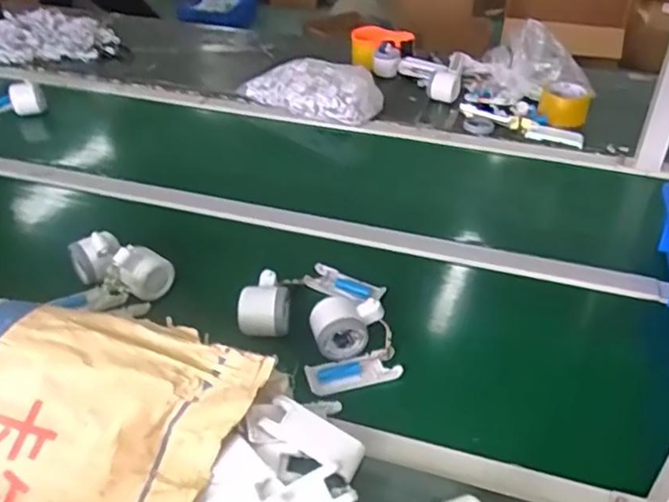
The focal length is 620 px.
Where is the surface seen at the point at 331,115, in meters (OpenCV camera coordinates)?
(-0.005, -0.264, 1.215)

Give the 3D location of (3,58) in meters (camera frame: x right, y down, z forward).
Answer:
(-0.839, -0.490, 1.625)

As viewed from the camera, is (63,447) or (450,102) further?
(450,102)

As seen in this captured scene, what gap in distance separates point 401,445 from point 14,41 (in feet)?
5.073

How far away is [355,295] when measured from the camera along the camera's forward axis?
2.717ft

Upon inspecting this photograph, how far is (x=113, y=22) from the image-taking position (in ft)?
5.833

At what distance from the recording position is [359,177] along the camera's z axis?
134.0cm

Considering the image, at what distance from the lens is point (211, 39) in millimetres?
1868

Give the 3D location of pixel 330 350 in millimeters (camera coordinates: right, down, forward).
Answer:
(-5, 115, 718)

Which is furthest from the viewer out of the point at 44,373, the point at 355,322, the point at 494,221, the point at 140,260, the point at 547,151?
the point at 494,221

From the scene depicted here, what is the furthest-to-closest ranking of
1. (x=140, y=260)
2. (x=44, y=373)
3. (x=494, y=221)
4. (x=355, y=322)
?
(x=494, y=221) > (x=140, y=260) > (x=355, y=322) > (x=44, y=373)

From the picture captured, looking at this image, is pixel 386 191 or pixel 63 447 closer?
pixel 63 447

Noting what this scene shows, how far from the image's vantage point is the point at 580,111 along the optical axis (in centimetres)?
127.1

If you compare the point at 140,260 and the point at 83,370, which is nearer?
the point at 83,370

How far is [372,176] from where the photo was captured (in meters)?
1.339

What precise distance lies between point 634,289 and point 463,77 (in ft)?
2.450

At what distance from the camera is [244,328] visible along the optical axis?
2.453 ft

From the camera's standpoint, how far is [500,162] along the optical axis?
122.4 cm

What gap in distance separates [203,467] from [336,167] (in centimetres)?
87.3

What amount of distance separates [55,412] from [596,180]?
1.019m

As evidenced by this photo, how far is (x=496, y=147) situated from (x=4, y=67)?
122.0 centimetres

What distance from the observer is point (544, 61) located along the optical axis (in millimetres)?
1343

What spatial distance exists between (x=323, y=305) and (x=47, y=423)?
30.9 cm
